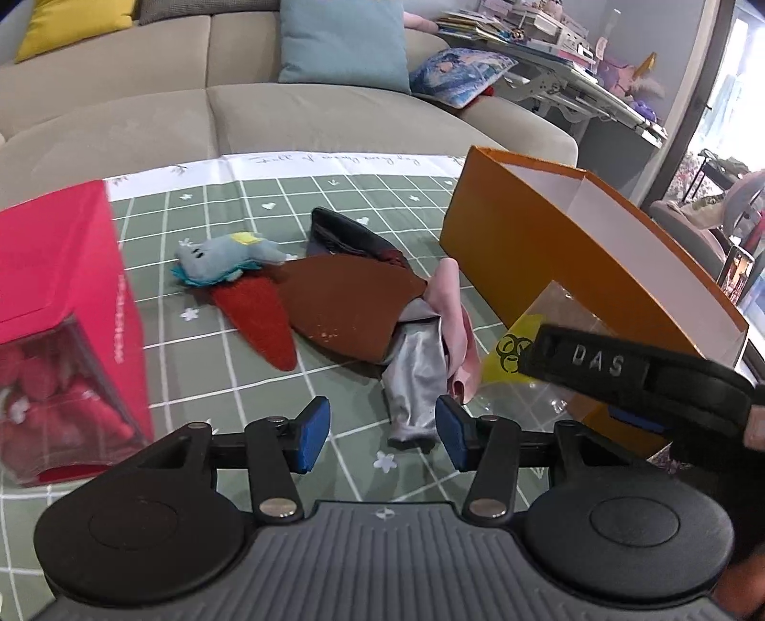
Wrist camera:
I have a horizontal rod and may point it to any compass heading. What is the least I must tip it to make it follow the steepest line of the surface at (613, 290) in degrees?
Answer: 88 deg.
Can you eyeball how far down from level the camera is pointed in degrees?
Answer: 43 deg.
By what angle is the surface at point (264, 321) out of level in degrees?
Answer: 15 deg.
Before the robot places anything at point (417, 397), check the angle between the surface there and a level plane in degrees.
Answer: 22 deg.
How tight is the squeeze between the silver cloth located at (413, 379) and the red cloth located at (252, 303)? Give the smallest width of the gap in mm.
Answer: 60 mm.
